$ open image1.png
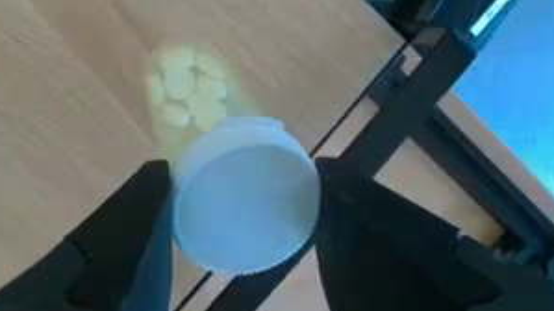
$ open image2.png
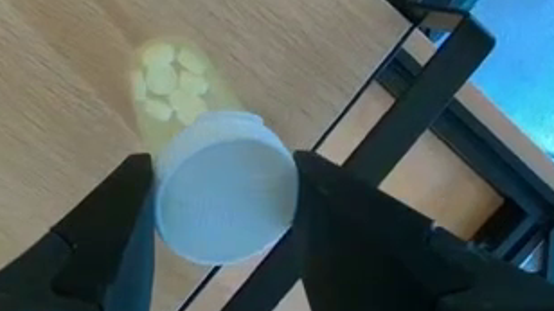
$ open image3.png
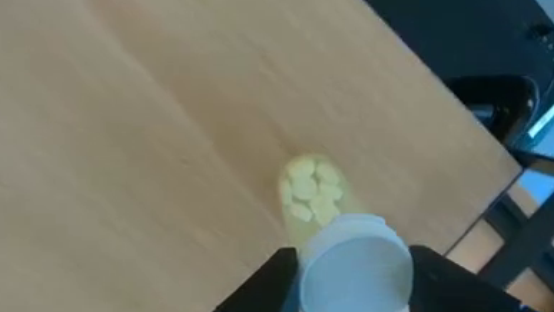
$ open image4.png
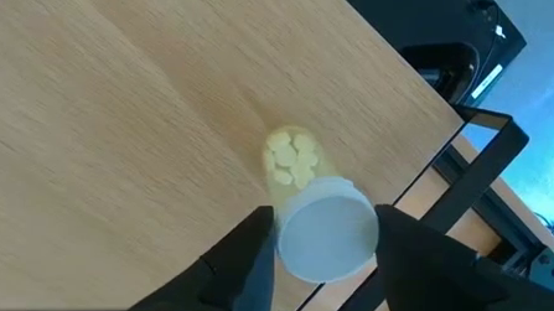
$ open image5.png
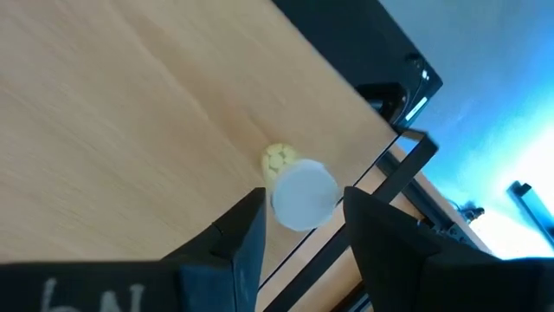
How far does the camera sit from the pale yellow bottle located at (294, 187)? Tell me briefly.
The pale yellow bottle located at (294, 187) sits about 10.0 centimetres away.

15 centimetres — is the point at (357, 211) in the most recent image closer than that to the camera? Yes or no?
yes

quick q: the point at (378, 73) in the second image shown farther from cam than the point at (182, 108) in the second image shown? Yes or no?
yes

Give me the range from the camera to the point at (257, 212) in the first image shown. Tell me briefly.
10.0 centimetres or so.

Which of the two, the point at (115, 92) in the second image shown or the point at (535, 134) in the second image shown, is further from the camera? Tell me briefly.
The point at (535, 134) in the second image shown is farther.

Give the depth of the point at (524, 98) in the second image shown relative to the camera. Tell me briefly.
Estimated at 132.3 centimetres.

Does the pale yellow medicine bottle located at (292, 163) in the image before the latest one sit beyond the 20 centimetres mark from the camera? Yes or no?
no

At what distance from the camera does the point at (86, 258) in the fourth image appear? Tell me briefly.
15.3 centimetres or so.

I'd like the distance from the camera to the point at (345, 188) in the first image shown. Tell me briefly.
The depth is 9.7 centimetres.

